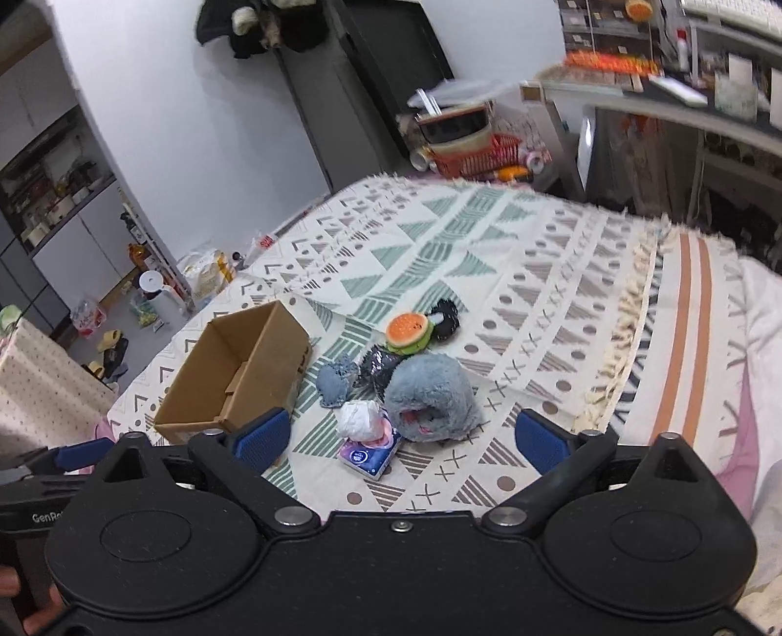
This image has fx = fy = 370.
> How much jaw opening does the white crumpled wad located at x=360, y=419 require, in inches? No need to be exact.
2 in
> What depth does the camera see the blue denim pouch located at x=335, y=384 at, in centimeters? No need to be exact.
43 cm
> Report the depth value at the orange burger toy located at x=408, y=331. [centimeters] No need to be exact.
42 cm
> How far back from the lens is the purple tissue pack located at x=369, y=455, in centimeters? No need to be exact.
35 cm
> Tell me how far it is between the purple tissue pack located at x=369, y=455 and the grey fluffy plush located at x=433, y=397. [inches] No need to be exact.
4 in
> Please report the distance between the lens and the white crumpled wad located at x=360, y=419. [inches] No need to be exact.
14 in
